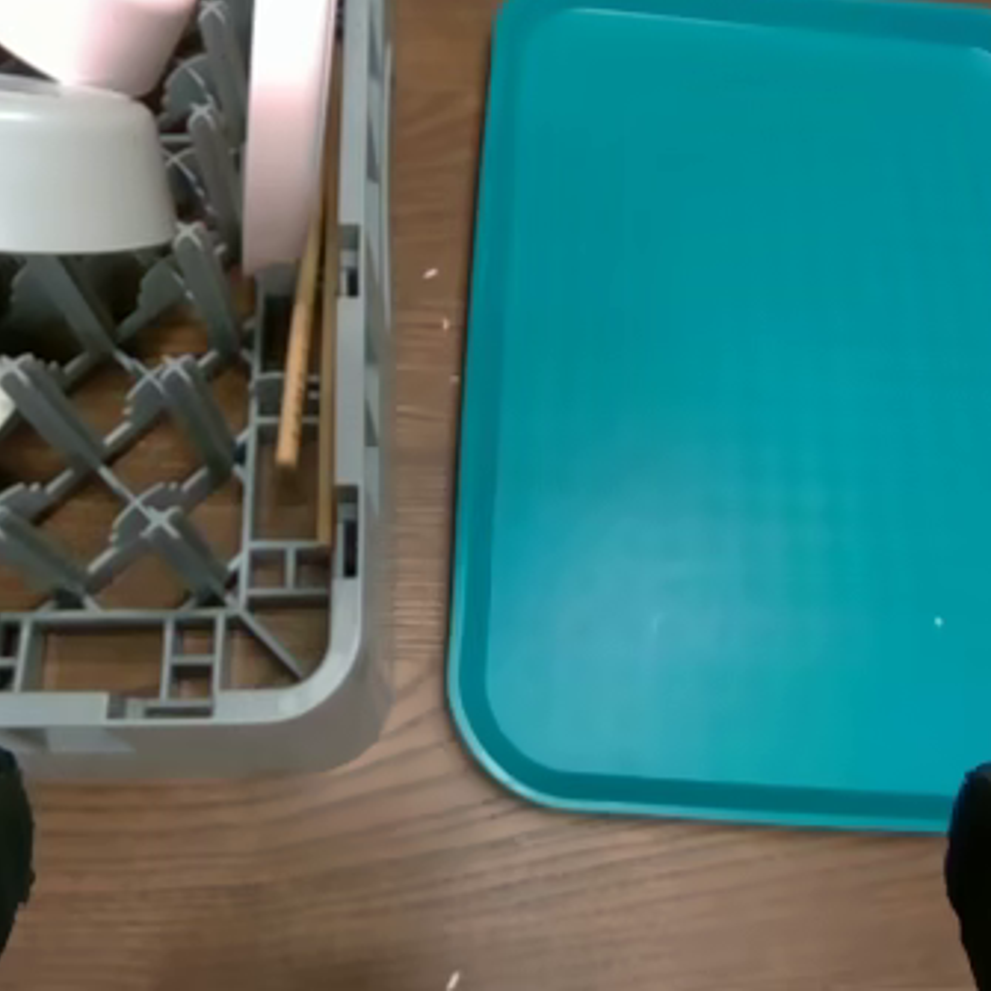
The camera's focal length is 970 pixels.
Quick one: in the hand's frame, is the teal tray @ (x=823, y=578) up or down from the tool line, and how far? 14.6 cm down
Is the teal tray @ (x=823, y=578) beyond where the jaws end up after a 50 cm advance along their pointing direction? No
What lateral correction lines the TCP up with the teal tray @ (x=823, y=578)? 13.7 cm to the right
